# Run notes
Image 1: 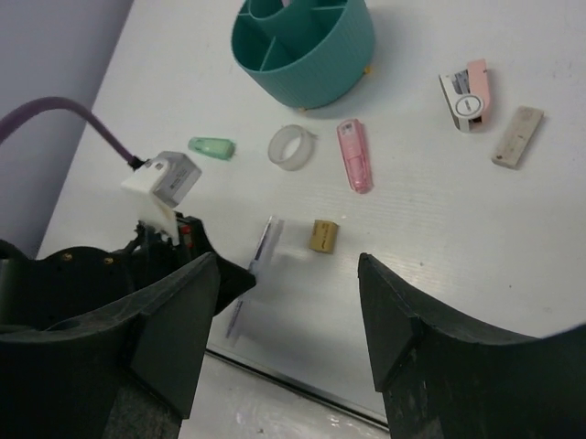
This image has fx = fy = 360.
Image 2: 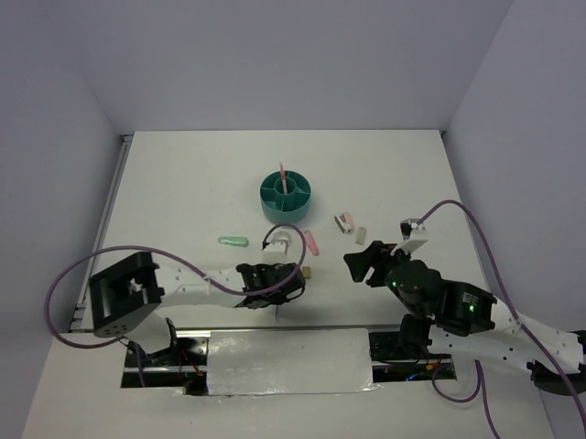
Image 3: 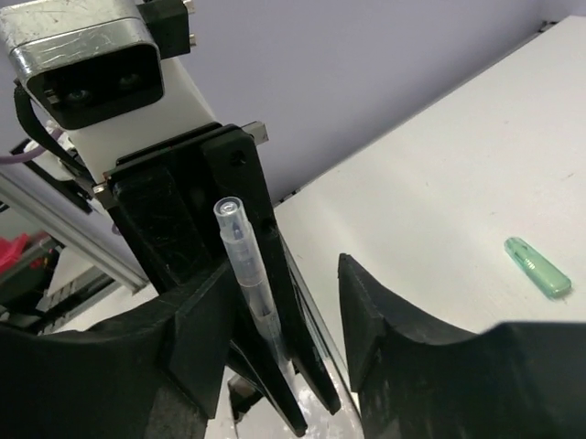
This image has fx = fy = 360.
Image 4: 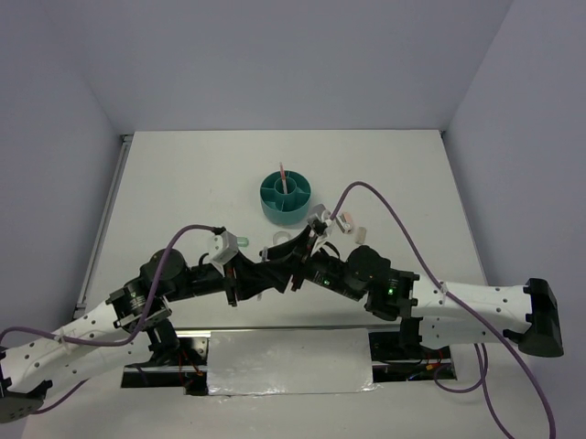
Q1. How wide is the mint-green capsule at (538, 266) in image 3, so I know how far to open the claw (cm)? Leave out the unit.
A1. 3.0

